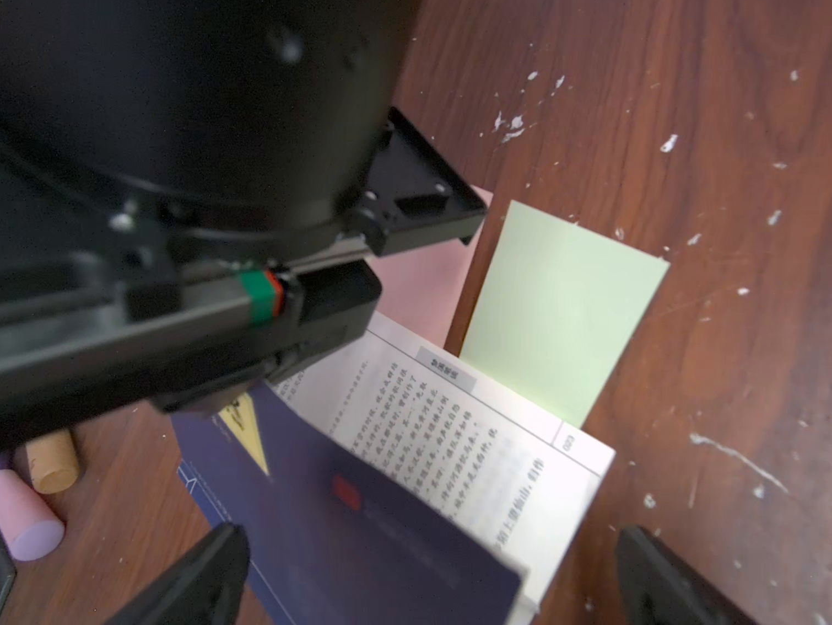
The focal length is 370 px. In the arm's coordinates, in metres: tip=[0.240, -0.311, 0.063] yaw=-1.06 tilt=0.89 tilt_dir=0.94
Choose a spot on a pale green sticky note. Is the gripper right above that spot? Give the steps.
Pale green sticky note: at (562, 306)
Spot straight below the gripper: (492, 497)
Gap right in the picture ≈ 0.032 m
Gap up in the picture ≈ 0.065 m
Picture right, in the arm's axes = (cos(yaw), sin(yaw)) = (cos(-1.06), sin(-1.06)) = (0.489, -0.872)
Picture up, in the arm's axes = (-sin(yaw), cos(yaw)) = (0.872, 0.489)
Move = gap right * picture right + gap up * picture up = 0.032 * (0.489, -0.872) + 0.065 * (0.872, 0.489) = (0.072, 0.004) m
Target = tip + move = (0.240, -0.311) + (0.072, 0.004) = (0.312, -0.307) m
Length of the move = sqrt(0.072^2 + 0.004^2) = 0.072 m
Lined up (within 0.02 m)? 0.072 >= 0.02, so no
